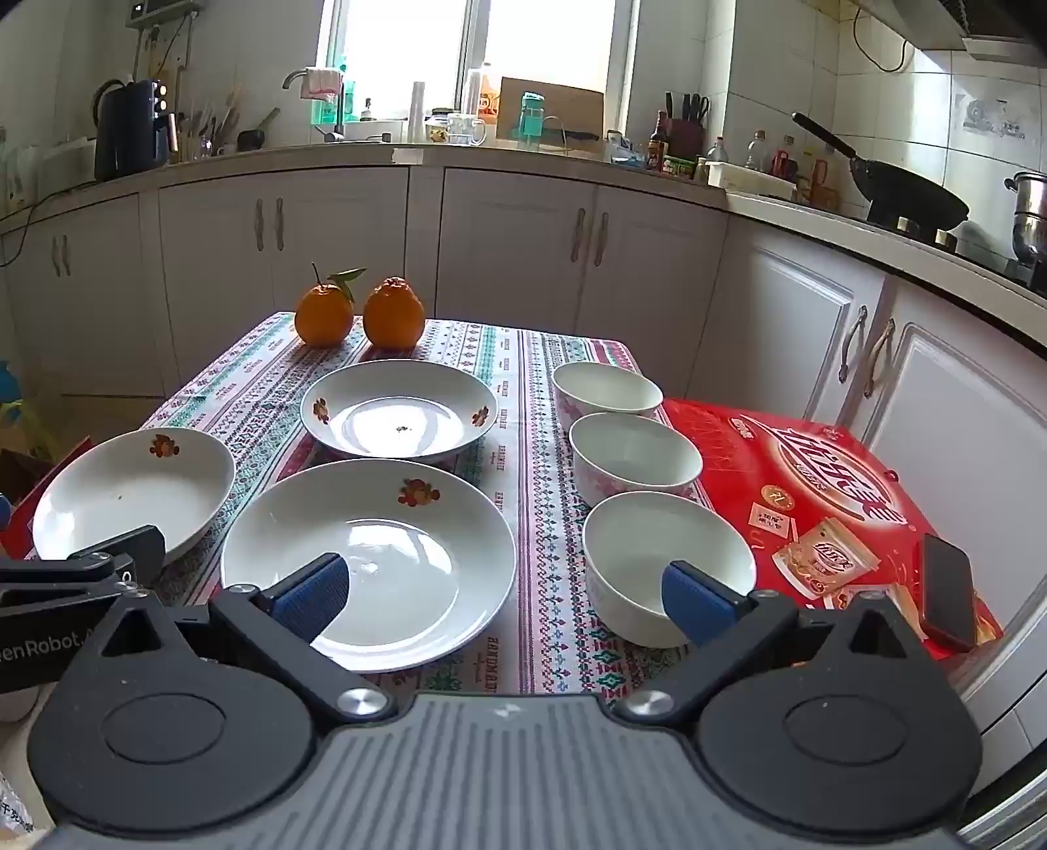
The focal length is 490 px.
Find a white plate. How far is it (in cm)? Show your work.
Pixel: (423, 411)
Edges: (301, 401), (496, 417)
Span in the image = √((496 − 301)² + (417 − 401)²) = 196 px
Physical span ≈ 18.3 cm
Depth = focal length × physical span ÷ span in the image = 490 × 18.3 ÷ 196 = 45.8 cm
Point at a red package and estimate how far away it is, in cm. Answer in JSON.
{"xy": [830, 526], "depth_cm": 41.9}
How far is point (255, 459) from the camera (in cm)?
39.2
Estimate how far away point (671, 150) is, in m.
1.352
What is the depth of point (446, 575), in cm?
30.8
